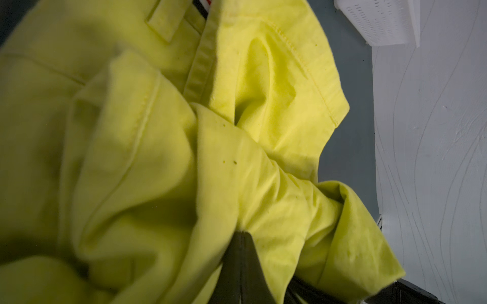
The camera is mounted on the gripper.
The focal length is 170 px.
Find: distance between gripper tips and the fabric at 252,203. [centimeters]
2.2 centimeters
